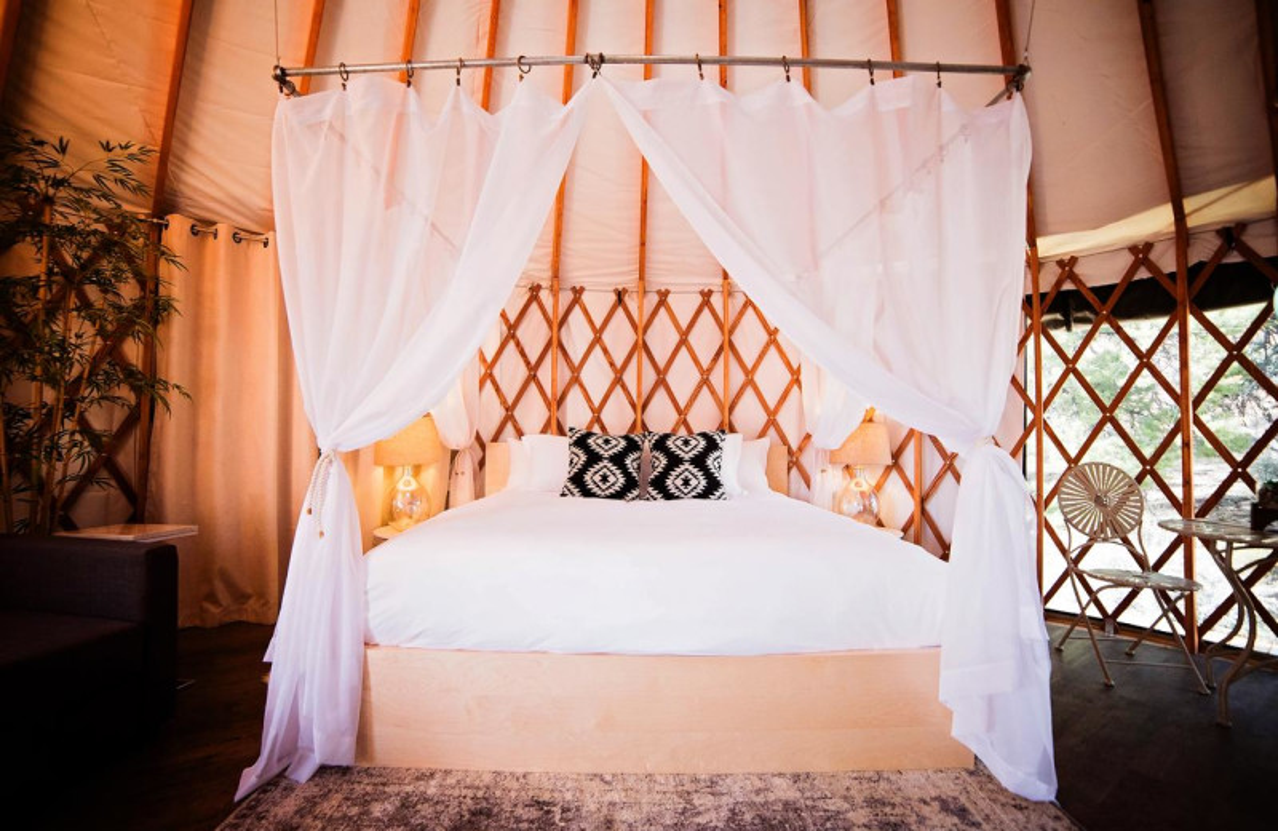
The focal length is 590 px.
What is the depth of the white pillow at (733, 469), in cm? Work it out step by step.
Edge pixels: (731, 433), (732, 498)
Physical size: about 35.8 cm
Size in pixels = sqrt((732 - 731)^2 + (498 - 433)^2) = 65 px
Distance = focal length * physical size / size in pixels = 590 * 35.8 / 65 = 325.0 cm
